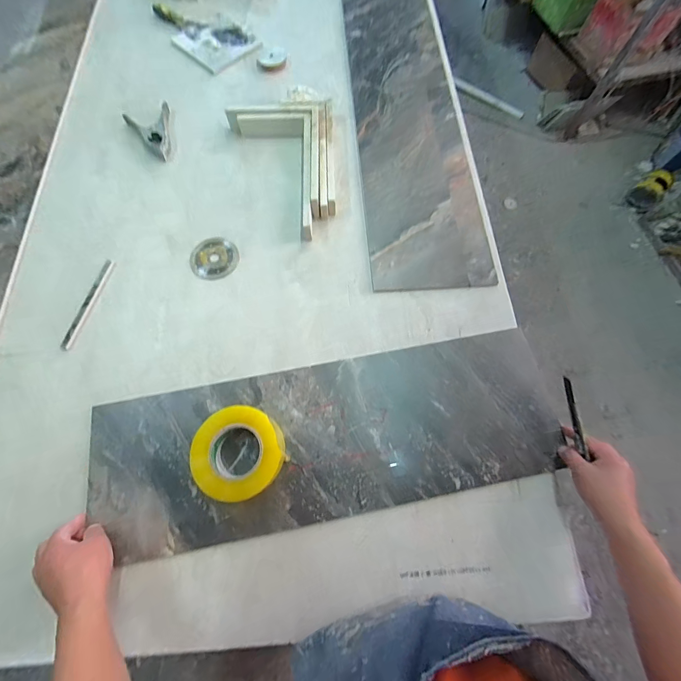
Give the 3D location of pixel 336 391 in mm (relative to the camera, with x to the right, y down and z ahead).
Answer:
(-7, 91, 568)

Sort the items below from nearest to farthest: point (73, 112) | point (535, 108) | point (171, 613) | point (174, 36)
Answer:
1. point (171, 613)
2. point (73, 112)
3. point (174, 36)
4. point (535, 108)

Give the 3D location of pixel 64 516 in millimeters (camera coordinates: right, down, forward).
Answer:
(-451, 288, 516)

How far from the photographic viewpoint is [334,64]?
2.736 feet

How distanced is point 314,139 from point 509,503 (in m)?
0.82

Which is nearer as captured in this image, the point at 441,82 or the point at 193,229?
the point at 193,229

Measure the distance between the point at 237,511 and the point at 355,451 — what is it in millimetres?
210

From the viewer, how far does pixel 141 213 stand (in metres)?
0.70

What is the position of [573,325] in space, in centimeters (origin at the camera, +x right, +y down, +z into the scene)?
(125.9, -8.1, 170.5)

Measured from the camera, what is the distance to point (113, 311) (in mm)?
619

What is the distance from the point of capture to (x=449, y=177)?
725mm

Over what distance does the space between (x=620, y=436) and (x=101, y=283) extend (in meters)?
2.03

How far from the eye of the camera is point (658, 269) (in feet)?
5.61

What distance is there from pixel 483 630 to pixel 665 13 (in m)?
2.51

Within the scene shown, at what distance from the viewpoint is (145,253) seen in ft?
2.18

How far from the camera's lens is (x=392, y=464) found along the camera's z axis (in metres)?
0.53

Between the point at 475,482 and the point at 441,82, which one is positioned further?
the point at 441,82

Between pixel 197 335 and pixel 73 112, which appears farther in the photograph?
pixel 73 112

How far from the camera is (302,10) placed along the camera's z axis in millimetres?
914

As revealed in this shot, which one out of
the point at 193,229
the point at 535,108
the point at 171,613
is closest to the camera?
the point at 171,613

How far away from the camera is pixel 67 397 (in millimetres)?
564

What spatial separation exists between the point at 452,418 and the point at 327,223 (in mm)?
476

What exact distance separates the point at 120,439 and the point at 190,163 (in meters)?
0.61
